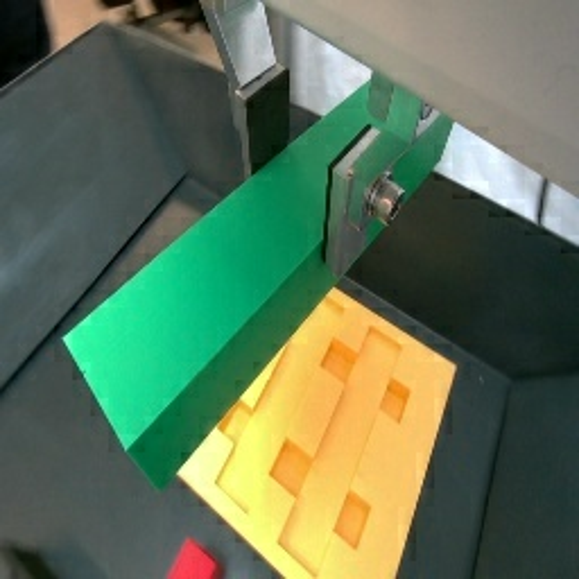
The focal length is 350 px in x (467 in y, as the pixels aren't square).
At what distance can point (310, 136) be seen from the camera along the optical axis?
154 millimetres

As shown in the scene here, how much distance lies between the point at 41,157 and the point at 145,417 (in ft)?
1.644

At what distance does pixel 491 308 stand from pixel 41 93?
0.616 metres

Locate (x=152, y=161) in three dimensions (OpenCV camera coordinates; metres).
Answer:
(-0.209, -0.153, 0.563)

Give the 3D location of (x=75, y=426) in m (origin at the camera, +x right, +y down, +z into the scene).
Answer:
(-0.247, 0.123, 0.416)

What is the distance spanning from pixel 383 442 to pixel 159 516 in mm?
244

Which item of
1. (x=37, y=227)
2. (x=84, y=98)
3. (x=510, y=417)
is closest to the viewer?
(x=510, y=417)

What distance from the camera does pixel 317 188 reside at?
0.139 m

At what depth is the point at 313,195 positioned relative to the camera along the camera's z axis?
13.8cm

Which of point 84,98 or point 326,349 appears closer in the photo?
point 326,349

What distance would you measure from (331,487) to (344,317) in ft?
0.468

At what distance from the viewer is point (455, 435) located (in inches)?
16.16

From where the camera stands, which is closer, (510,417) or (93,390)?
(93,390)

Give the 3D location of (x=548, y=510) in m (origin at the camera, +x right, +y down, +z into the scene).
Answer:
(0.252, 0.158, 0.333)

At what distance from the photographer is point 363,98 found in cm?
16.8

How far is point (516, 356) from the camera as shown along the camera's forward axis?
418mm

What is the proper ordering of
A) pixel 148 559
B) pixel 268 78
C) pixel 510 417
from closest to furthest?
pixel 268 78, pixel 148 559, pixel 510 417

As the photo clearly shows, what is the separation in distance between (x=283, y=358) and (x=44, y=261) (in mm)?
337

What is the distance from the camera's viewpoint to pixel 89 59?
51.6 cm

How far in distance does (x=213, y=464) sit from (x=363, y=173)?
299 mm

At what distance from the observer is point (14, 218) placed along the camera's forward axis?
0.451 m

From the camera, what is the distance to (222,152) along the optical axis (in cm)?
53.0

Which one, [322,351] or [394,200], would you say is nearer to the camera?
[394,200]
